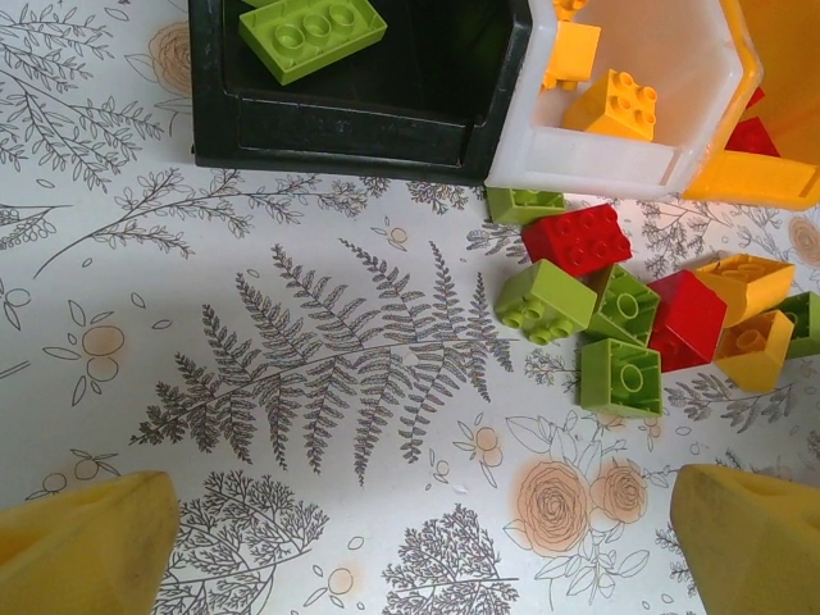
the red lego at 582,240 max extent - 5 cm
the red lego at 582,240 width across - 3 cm
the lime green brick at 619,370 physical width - 4 cm
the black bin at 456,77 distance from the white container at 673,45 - 13 cm
